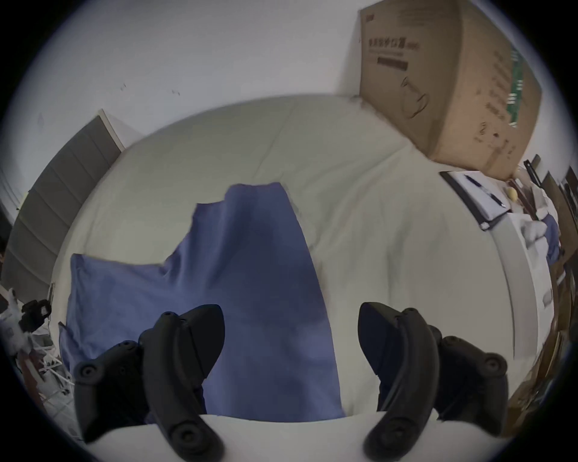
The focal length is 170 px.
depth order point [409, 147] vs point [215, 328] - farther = point [409, 147]
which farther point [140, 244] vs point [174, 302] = point [140, 244]
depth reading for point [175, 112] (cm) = 65
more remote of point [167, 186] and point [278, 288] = point [167, 186]
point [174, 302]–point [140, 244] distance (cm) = 15
